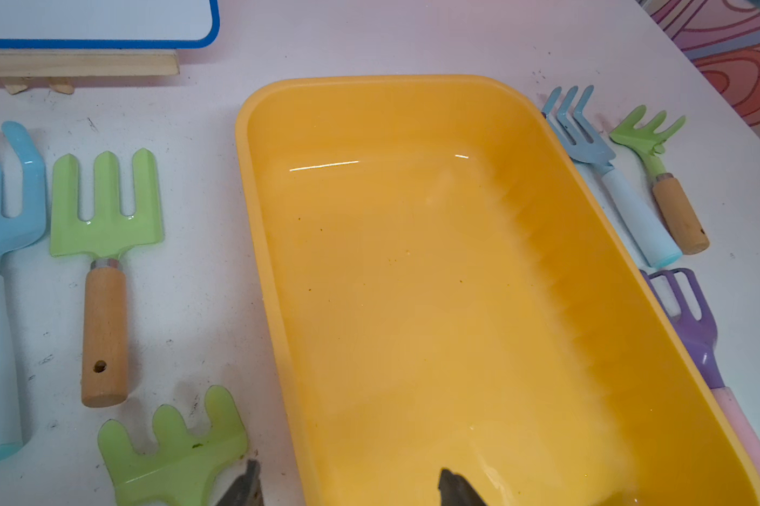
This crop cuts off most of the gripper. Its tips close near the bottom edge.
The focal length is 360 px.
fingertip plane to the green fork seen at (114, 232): 0.185 meters.
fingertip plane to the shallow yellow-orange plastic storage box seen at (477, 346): 0.168 meters.
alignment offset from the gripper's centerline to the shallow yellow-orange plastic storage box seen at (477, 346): Right 0.101 meters and down 0.074 meters.
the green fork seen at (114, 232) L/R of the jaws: Left.
